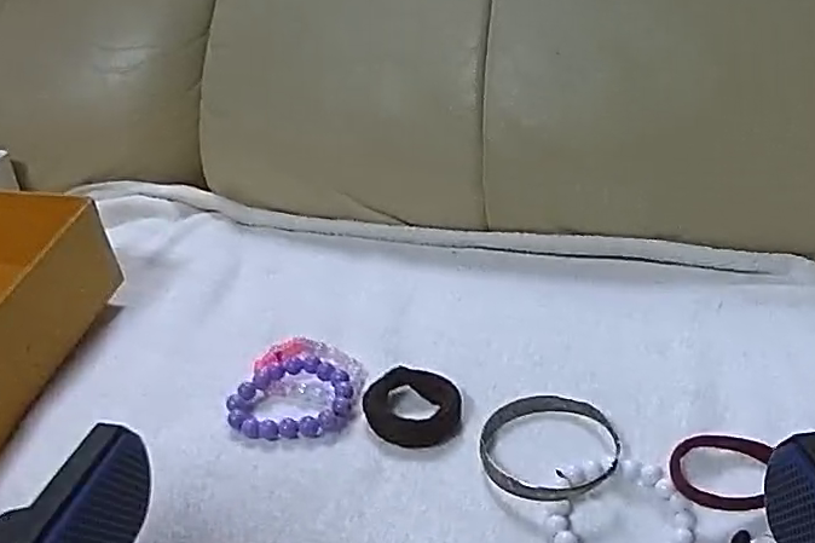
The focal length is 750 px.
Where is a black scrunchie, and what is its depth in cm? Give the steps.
Location: (402, 429)
Edges: (362, 397), (462, 419)
Span in pixels = sqrt((462 - 362)^2 + (419 - 397)^2) = 102 px
True span: about 4.7 cm
Depth = focal length * true span / span in pixels = 750 * 4.7 / 102 = 34.6 cm
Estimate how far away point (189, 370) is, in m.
0.377
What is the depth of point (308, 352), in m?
0.384
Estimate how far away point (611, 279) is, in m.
0.439
